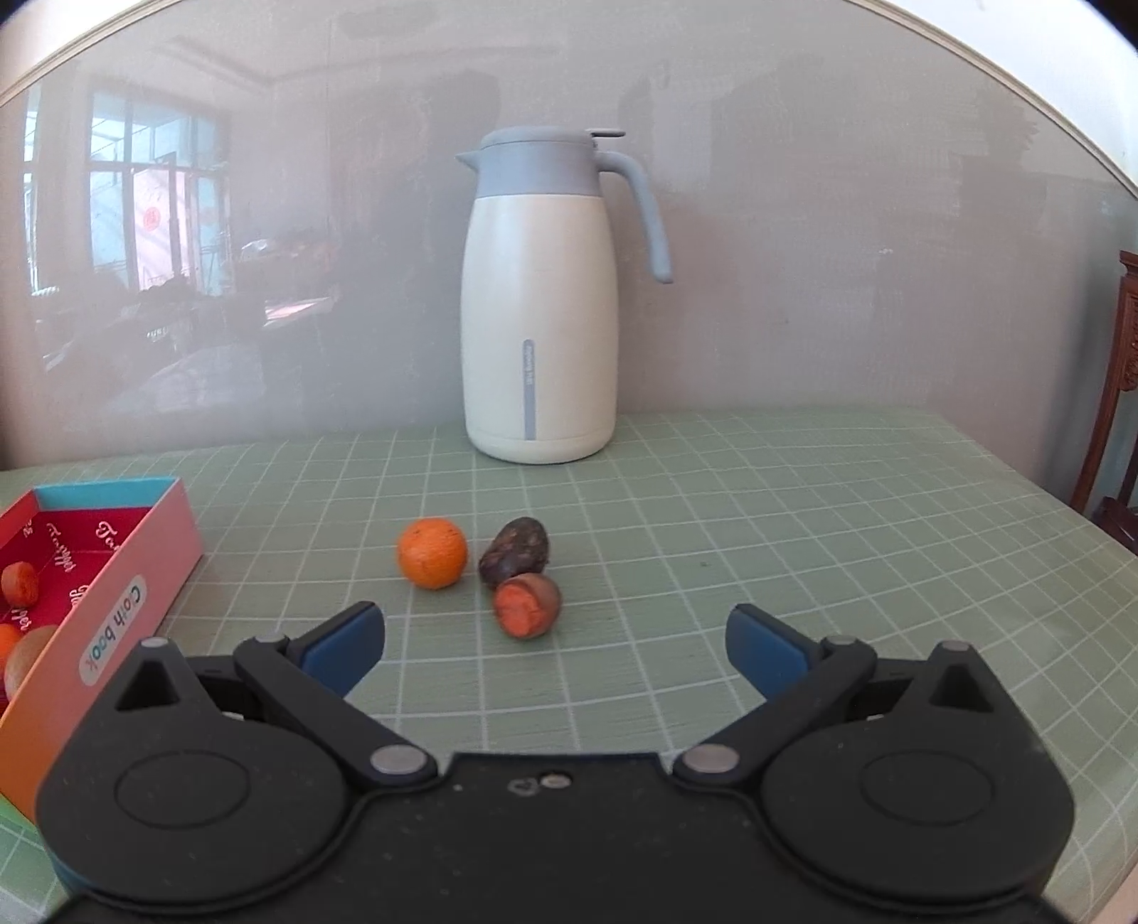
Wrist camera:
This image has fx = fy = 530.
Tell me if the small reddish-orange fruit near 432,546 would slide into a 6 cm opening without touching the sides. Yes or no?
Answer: Yes
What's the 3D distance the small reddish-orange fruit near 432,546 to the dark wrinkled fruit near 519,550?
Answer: I'd say 4.6 cm.
